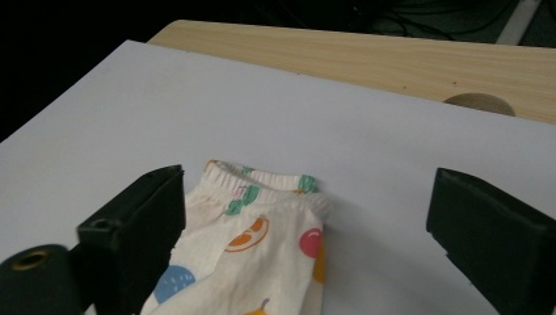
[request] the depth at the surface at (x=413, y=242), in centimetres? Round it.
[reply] It's about 15 centimetres away.
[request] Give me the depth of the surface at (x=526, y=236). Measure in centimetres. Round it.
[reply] 6 centimetres from the camera.
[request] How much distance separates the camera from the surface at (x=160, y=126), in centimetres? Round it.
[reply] Close to 31 centimetres.
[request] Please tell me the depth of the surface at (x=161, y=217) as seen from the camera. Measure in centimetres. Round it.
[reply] 7 centimetres or so.
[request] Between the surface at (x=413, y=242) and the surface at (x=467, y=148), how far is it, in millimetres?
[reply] Estimated: 68 millimetres.
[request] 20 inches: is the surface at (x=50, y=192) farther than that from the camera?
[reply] no
